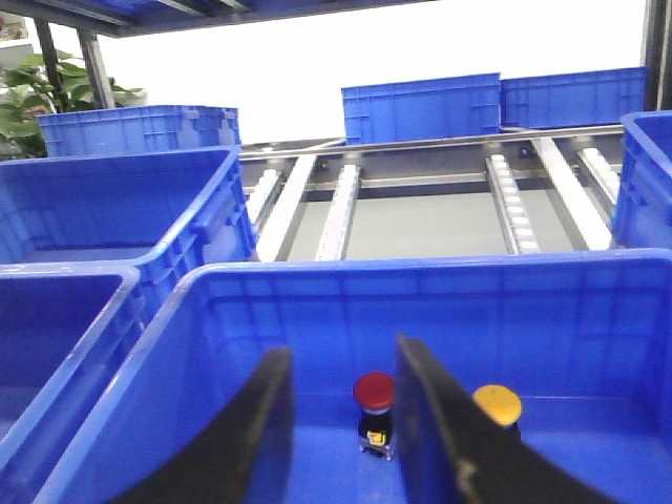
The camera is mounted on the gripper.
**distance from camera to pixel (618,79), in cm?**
166 cm.

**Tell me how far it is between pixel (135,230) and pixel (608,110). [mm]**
1523 mm.

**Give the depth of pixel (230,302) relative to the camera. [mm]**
496 mm.

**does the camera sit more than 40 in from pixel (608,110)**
Yes.

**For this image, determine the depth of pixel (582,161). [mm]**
1002 mm.

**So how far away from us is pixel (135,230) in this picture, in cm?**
87 cm.

